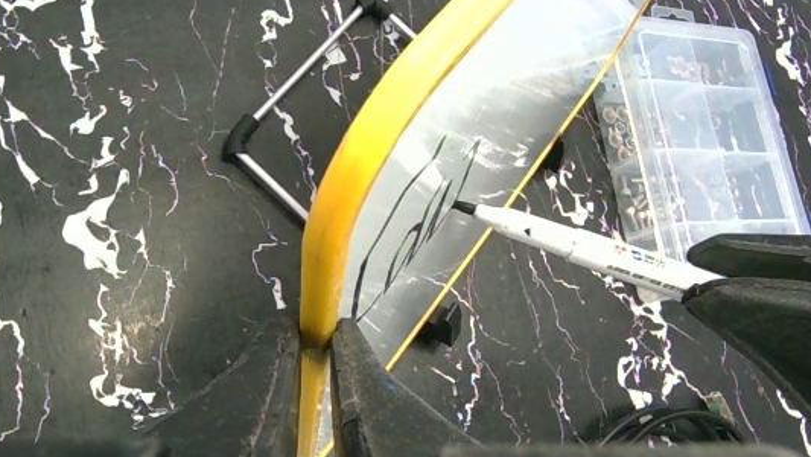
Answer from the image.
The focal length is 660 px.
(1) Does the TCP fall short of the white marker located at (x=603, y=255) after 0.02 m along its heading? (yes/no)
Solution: Yes
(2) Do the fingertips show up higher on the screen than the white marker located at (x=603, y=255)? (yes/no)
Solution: No.
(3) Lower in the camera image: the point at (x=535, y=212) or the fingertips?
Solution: In the camera image, the fingertips appear lower than the point at (x=535, y=212).
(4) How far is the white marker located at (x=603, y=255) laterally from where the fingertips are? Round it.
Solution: Roughly 3 in to the right.
